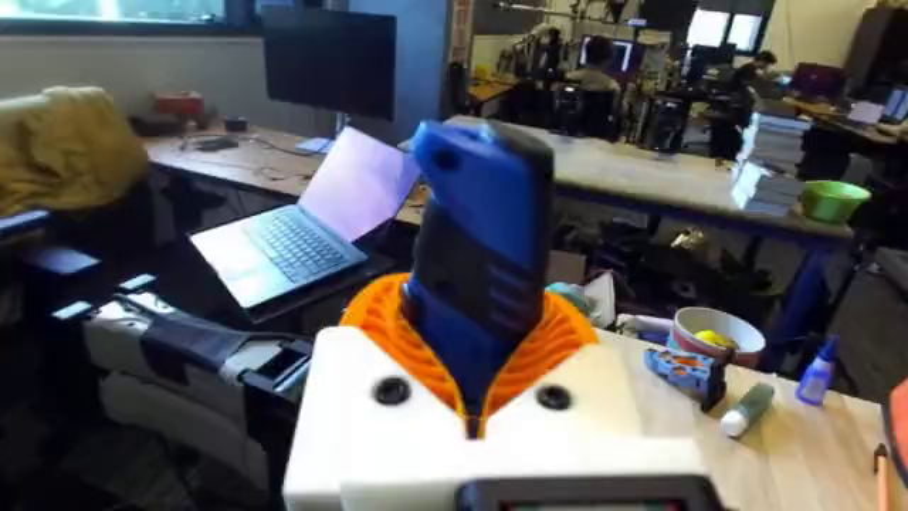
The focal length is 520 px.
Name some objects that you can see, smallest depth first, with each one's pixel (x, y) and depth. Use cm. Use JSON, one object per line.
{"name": "green white tube", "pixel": [756, 400], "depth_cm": 74.5}
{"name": "blue glue bottle", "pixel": [812, 388], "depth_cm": 79.2}
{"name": "yellow lemon", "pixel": [708, 337], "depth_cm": 91.8}
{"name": "white bowl", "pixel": [690, 321], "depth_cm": 97.1}
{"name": "silver laptop", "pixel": [363, 182], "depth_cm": 102.9}
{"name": "beige cloth", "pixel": [61, 148], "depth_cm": 138.7}
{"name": "black computer monitor", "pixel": [344, 61], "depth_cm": 179.0}
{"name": "green bowl", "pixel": [822, 200], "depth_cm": 188.6}
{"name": "book stack", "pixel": [758, 189], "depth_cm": 189.9}
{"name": "black computer monitor", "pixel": [620, 63], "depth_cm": 431.7}
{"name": "black computer monitor", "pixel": [725, 53], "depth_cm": 521.9}
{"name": "black computer monitor", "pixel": [829, 83], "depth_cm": 527.5}

